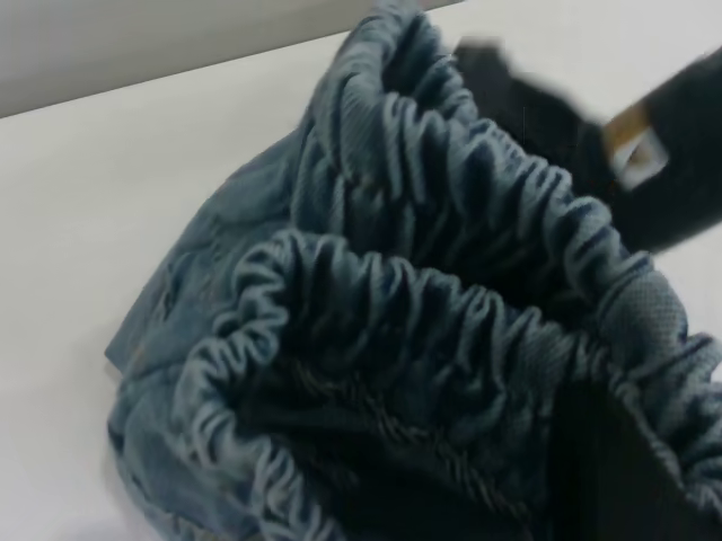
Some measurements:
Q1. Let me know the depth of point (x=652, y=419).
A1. around 0.111 m

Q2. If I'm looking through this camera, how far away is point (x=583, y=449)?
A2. around 0.103 m

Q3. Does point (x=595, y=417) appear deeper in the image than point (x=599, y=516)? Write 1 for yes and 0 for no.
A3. 1

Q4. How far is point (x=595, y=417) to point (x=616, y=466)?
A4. around 0.015 m

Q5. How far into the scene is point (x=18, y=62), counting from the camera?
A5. around 0.477 m

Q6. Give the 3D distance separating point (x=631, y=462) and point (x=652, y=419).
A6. around 0.016 m

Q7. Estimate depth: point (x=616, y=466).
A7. around 0.096 m

